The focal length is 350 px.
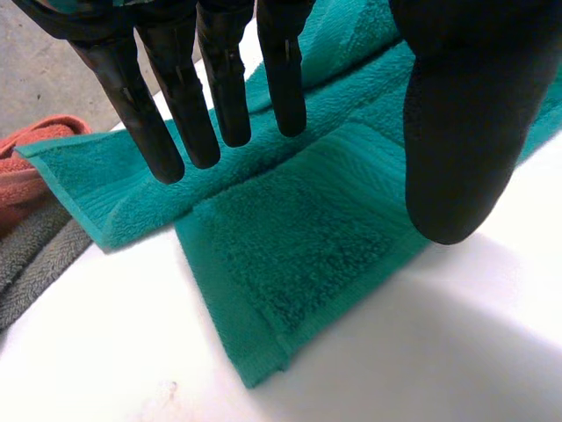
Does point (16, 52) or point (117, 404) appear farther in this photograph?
point (16, 52)

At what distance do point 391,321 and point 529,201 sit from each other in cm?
6.0

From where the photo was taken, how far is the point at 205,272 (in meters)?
0.151

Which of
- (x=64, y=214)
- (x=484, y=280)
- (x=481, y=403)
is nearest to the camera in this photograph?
(x=481, y=403)

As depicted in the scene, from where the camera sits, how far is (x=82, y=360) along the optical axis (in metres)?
0.162

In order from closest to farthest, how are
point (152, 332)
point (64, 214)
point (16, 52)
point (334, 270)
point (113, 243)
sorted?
point (334, 270) < point (152, 332) < point (113, 243) < point (64, 214) < point (16, 52)

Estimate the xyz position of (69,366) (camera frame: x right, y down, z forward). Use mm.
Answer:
(-102, 73, 164)

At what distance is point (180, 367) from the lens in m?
0.129

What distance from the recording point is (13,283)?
228 mm

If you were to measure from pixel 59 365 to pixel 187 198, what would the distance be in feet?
0.343

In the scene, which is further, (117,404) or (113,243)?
(113,243)

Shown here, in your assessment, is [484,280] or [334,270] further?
[334,270]

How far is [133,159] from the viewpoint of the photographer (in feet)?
0.913

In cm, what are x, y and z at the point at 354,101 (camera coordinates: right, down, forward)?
(3.7, -5.7, 17.6)

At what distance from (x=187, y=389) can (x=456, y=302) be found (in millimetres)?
93

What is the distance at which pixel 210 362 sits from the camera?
0.124 meters

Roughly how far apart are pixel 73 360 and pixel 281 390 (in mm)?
120

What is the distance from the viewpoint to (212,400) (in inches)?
4.42

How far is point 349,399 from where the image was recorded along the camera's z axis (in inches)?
3.64

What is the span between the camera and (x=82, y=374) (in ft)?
0.507

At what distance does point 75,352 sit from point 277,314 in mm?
117

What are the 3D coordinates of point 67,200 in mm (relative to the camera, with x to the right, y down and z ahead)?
(-151, -10, 241)

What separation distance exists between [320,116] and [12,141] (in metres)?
0.298
